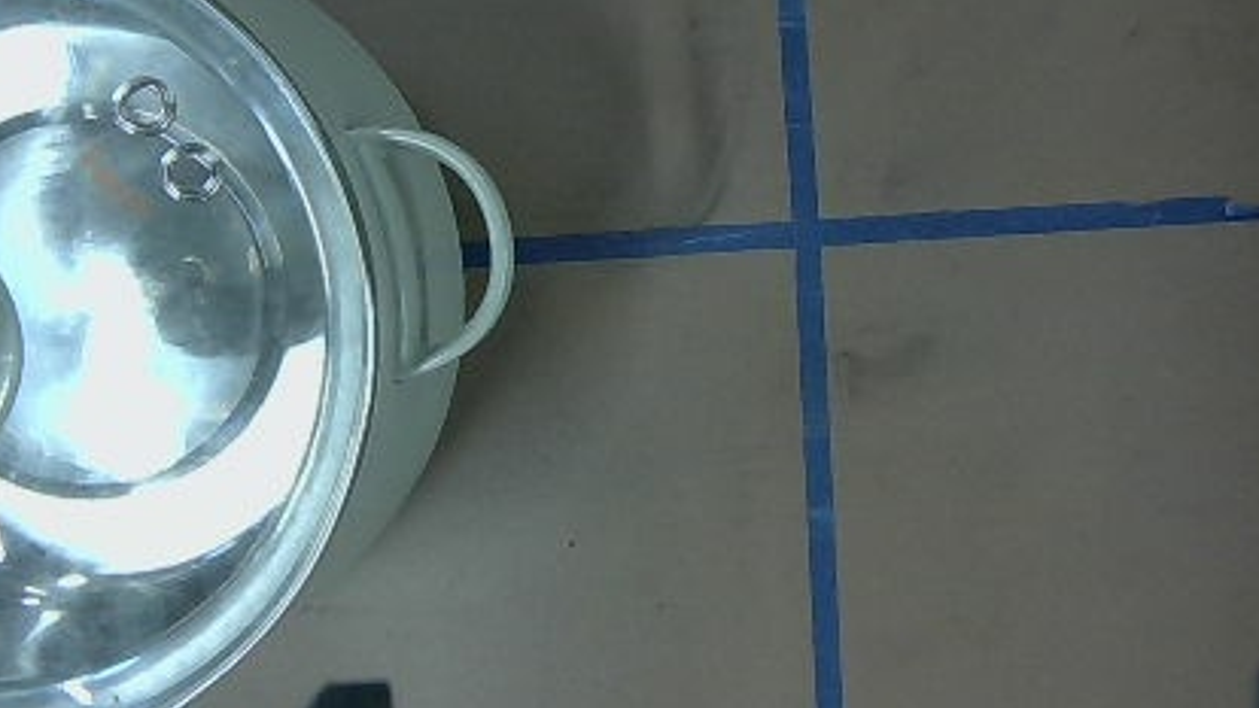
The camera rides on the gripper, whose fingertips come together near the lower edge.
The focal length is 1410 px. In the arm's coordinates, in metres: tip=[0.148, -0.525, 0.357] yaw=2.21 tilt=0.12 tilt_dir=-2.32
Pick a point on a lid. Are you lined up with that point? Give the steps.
Lid: at (50, 290)
Where the gripper would land: (767, 362)
Offset right in the picture: about -0.220 m
Offset up in the picture: about 0.035 m
Picture right, in the arm's axes = (cos(yaw), sin(yaw)) = (cos(2.21), sin(2.21)) = (-0.597, 0.803)
Picture up, in the arm's axes = (-sin(yaw), cos(yaw)) = (-0.803, -0.597)
Move = offset right * picture right + offset up * picture up = -0.220 * (-0.597, 0.803) + 0.035 * (-0.803, -0.597) = (0.103, -0.198) m
Target = tip + move = (0.148, -0.525) + (0.103, -0.198) = (0.251, -0.723) m
Length of the move = sqrt(0.103^2 + (-0.198)^2) = 0.223 m
Lined up (within 0.02 m)? 0.223 >= 0.02, so no
